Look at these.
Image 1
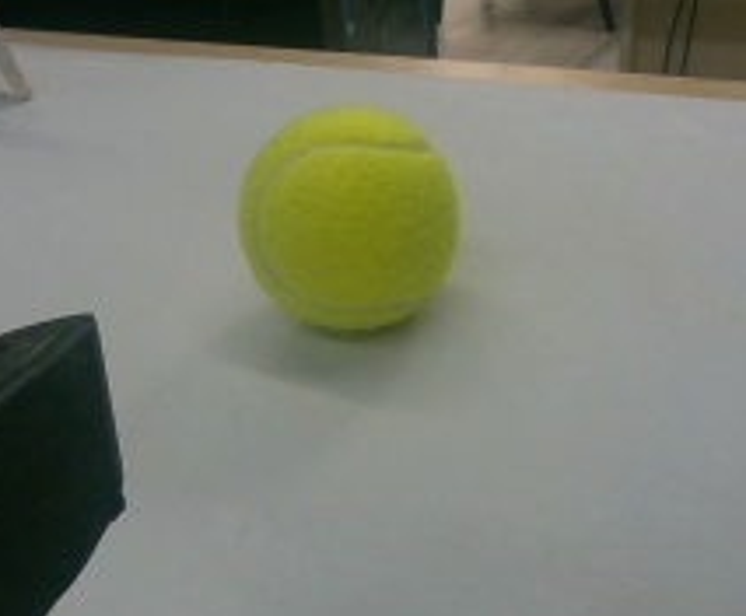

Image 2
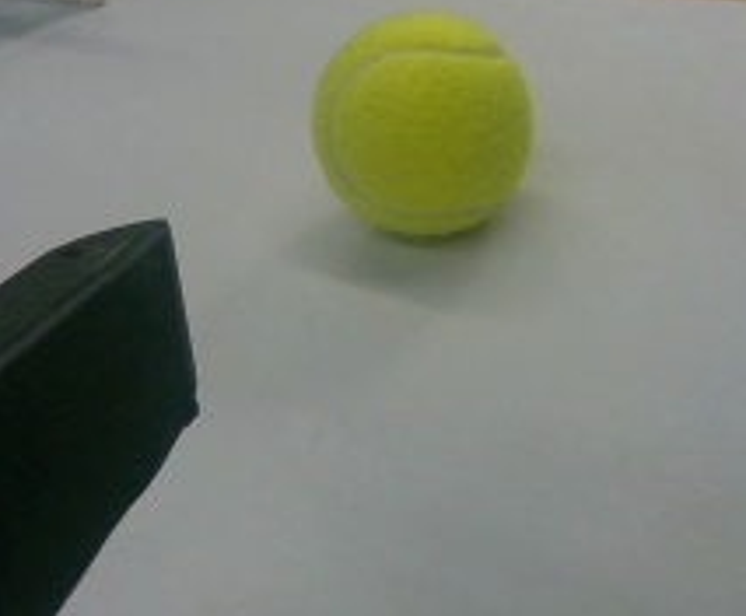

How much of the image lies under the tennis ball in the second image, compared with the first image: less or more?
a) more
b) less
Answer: a
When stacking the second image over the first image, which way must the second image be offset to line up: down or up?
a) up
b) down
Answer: b
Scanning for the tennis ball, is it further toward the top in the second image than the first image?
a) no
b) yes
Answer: b
